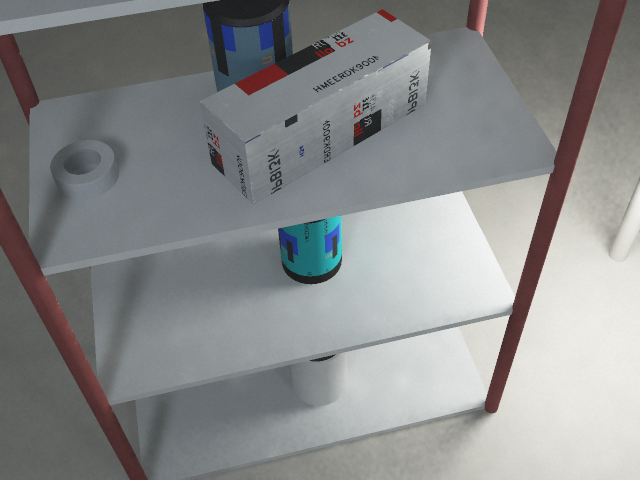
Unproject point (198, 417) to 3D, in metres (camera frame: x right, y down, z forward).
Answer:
(-0.160, 0.233, 1.000)

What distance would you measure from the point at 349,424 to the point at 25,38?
3.581ft

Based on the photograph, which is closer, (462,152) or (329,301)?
(462,152)

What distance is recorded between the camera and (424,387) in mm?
1019

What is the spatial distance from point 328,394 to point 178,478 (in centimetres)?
21.4

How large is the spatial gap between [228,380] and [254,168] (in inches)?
19.45

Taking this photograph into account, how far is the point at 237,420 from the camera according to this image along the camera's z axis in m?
1.00

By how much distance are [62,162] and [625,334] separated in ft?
2.63

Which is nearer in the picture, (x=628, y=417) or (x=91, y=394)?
(x=91, y=394)

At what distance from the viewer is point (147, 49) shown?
1536 millimetres

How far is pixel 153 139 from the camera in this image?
69.8cm

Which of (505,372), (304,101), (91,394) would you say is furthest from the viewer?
(505,372)

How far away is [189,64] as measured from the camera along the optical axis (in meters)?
1.50

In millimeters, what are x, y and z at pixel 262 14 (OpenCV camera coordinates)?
(-48, -187, 630)

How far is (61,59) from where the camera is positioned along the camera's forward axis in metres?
1.52

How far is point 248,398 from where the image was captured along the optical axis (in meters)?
1.02

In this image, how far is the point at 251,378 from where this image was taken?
103.5 centimetres
